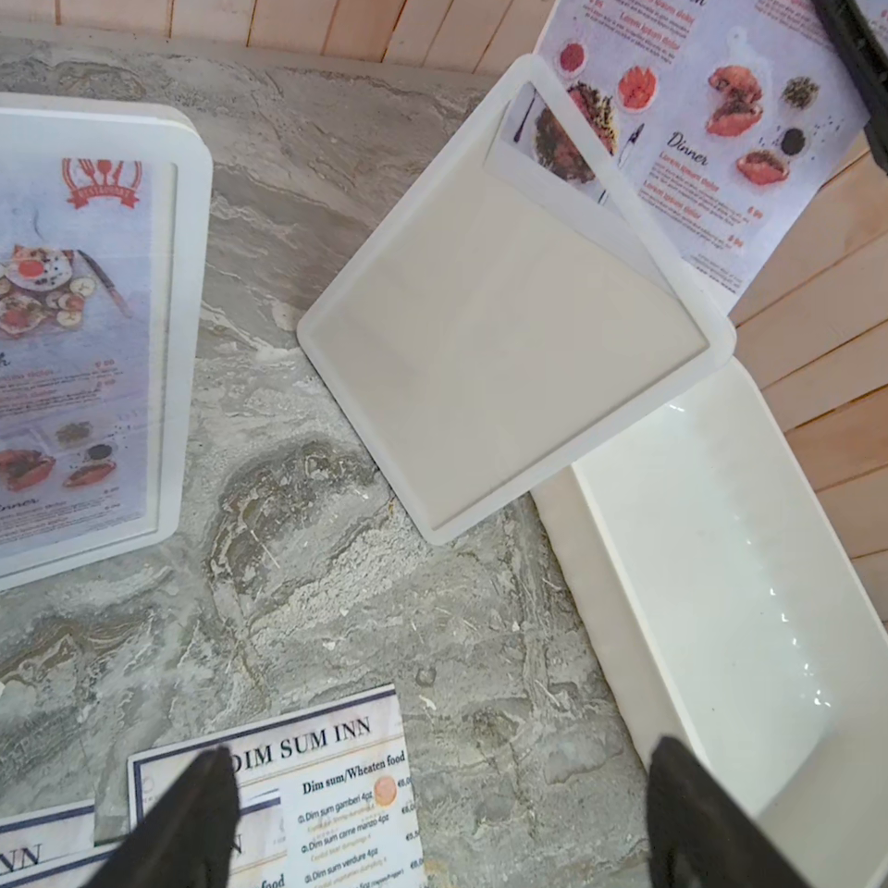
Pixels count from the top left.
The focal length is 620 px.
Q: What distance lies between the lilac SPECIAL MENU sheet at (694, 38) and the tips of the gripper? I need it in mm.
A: 277 mm
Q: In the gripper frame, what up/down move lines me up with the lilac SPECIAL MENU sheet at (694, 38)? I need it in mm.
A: up 102 mm
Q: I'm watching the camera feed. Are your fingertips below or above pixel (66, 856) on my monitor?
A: above
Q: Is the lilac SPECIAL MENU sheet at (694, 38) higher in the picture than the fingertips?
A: yes
